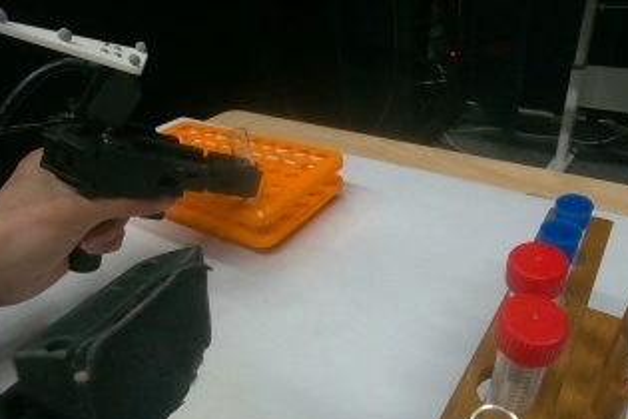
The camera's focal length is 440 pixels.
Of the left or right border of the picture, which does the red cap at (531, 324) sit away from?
left
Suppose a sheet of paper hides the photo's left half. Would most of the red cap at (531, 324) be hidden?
no
